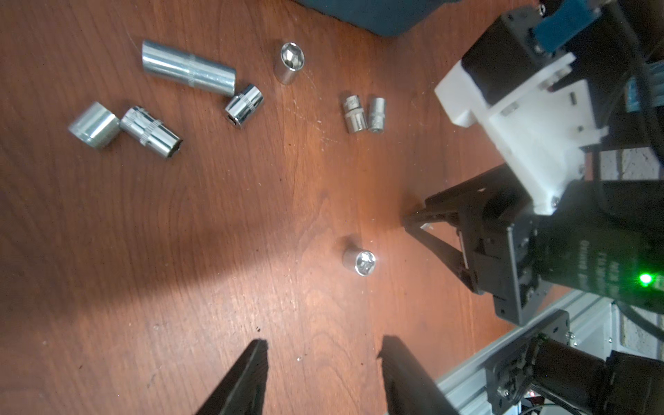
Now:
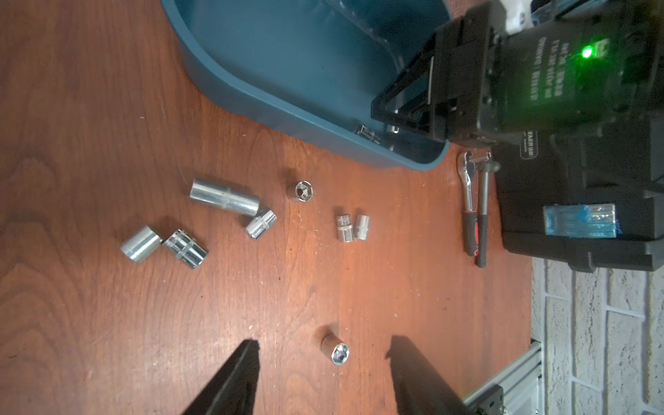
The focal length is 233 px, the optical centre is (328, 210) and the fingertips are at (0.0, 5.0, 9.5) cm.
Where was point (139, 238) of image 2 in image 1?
[90, 117]
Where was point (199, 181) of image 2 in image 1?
[149, 43]
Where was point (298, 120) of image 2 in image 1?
out of view
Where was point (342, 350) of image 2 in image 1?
[369, 259]
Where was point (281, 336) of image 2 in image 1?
[293, 247]
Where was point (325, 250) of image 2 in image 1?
[334, 147]
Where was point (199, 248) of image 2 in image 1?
[166, 130]
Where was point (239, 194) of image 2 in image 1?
[207, 63]
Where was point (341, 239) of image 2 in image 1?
[352, 130]
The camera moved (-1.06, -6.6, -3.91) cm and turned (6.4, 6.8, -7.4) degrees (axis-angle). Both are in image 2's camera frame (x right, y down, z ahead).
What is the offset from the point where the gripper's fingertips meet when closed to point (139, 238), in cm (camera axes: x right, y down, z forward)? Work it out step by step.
In image 1: (90, 117)
Lens distortion: small
Without the rotation = (90, 117) rotated by (-6.4, -6.8, 7.4) degrees = (54, 102)
Disparity in y = 102 - 238 = -136 px
Pixels from centre = 102 - 210 = -108 px
Depth = (focal length * move down - pixels from centre * move ahead) / disparity = (233 * (-6.6) - (-108) * (-3.91)) / (-136) = (-1537.8 - 422.28) / (-136) = -1960.08 / (-136) = 14.4 cm
Right of the camera = (x - centre x) * depth / focal length = (139 - 328) * 14.4 / 233 = -11.7 cm
Down from the camera = (y - centre y) * depth / focal length = (238 - 210) * 14.4 / 233 = 1.7 cm
From the fingertips = (right, down, depth) - fingertips = (-11.7, 1.7, 14.4) - (0.0, 5.0, 9.5) = (-11.7, -3.3, 4.9) cm
Would the fingertips close on that exact spot? no
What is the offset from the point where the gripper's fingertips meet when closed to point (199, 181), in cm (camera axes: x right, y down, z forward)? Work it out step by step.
In image 1: (149, 43)
Lens distortion: small
Without the rotation = (149, 43) rotated by (-6.4, -6.8, 7.4) degrees = (140, 43)
Disparity in y = 43 - 181 = -138 px
Pixels from centre = 43 - 210 = -167 px
Depth = (focal length * move down - pixels from centre * move ahead) / disparity = (233 * (-6.6) - (-167) * (-3.91)) / (-138) = (-1537.8 - 652.97) / (-138) = -2190.77 / (-138) = 15.9 cm
Right of the camera = (x - centre x) * depth / focal length = (199 - 328) * 15.9 / 233 = -8.8 cm
Down from the camera = (y - centre y) * depth / focal length = (181 - 210) * 15.9 / 233 = -2.0 cm
From the fingertips = (right, down, depth) - fingertips = (-8.8, -2.0, 15.9) - (0.0, 5.0, 9.5) = (-8.8, -7.0, 6.4) cm
Would the fingertips close on that exact spot? no
